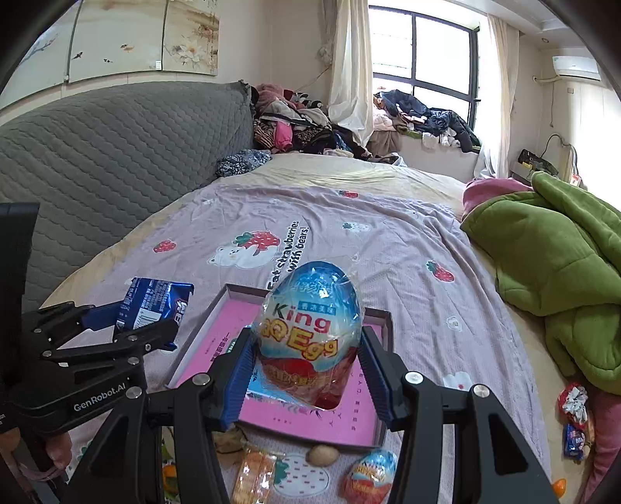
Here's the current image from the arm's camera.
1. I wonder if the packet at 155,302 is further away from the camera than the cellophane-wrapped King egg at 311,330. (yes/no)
Yes.
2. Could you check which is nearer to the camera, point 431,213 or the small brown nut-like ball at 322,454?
small brown nut-like ball at 322,454
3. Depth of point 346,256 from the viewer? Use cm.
53.8
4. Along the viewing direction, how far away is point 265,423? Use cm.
25.8
